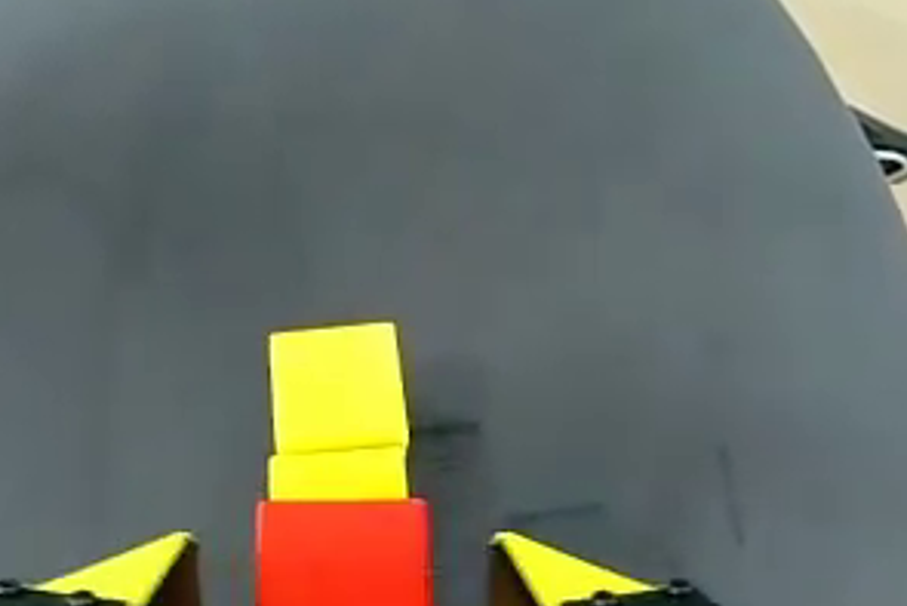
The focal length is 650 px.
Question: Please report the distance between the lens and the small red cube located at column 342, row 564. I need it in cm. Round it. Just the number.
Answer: 12

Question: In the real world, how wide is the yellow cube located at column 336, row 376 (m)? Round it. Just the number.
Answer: 0.03

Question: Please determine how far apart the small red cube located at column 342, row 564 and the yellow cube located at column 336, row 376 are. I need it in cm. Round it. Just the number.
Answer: 5

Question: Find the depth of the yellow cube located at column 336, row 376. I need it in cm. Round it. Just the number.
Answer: 15

